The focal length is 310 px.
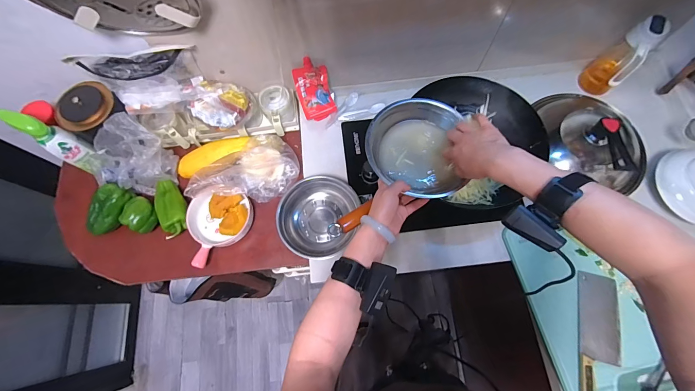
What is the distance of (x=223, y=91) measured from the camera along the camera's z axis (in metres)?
0.726

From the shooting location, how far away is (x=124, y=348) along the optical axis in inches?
49.28

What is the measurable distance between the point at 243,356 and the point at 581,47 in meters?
1.632

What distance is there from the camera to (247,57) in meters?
0.712

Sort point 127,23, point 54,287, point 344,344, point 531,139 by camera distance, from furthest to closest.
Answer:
point 54,287, point 531,139, point 127,23, point 344,344

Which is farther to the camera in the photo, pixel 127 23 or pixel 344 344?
pixel 127 23

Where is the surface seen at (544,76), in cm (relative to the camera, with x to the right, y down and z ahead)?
(58.1, -35.1, 89.8)

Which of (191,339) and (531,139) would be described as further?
(191,339)

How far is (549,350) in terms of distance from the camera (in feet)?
2.146

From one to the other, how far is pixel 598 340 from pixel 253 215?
81.7 cm

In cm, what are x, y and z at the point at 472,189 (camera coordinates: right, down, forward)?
(27.6, -1.3, 67.1)

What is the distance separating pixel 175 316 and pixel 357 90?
1.239 metres

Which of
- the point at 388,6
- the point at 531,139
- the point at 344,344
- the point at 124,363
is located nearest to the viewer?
the point at 344,344

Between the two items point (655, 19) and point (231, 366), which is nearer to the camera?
point (655, 19)

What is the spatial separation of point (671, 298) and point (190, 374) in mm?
1531

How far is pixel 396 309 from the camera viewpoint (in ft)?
4.123

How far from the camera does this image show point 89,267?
71.6 centimetres

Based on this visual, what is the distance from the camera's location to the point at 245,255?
28.97 inches

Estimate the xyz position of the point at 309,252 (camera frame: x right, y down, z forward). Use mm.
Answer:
(-91, 135, 726)

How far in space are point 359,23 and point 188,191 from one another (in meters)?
0.596

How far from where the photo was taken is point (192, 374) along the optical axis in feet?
4.203

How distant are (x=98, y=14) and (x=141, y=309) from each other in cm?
123.2

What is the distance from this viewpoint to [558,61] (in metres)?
0.887
